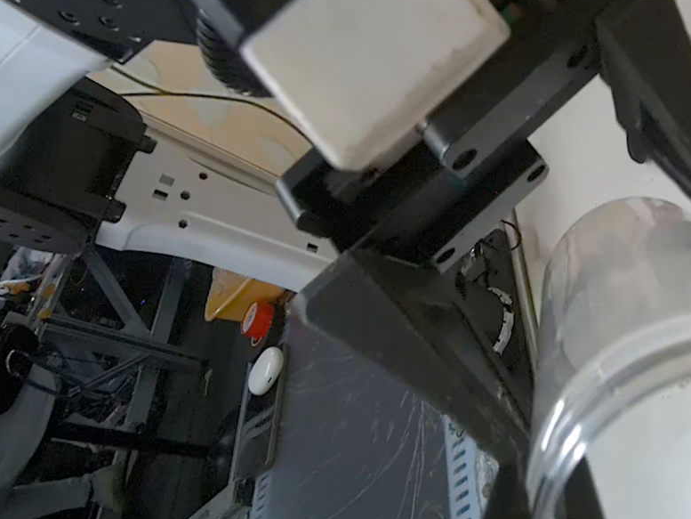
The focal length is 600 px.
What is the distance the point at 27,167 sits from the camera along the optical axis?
1.315 feet

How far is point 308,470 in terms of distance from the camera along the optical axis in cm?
81.0

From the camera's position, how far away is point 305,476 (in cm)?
80.8

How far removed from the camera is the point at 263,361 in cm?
95.5

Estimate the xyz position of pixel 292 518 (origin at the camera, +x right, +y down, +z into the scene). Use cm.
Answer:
(-4.7, 27.6, 80.7)

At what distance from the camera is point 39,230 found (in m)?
0.42

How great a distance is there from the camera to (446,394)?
171 millimetres

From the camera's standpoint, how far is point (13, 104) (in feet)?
1.00

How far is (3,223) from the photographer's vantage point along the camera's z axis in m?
0.41

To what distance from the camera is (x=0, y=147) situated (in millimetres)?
344
